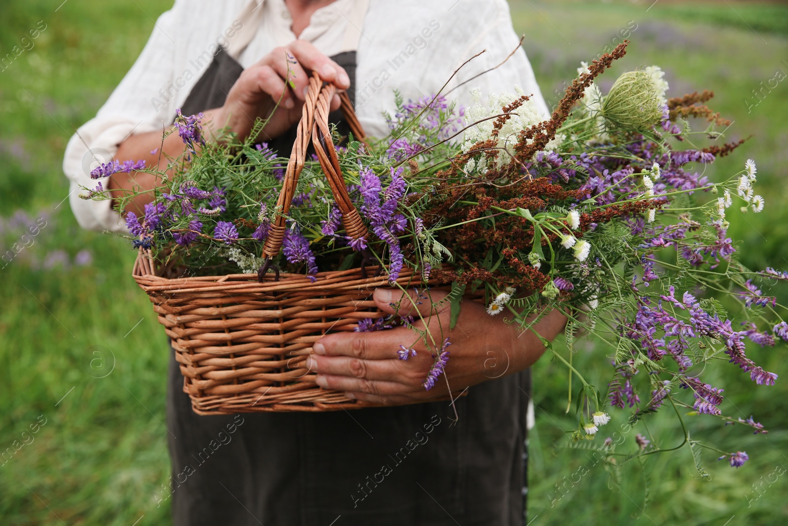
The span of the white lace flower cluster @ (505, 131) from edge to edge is 0.083 m.
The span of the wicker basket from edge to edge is 0.345 m.
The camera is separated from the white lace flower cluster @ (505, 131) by 0.701 m.
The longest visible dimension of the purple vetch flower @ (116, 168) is 0.057 m.
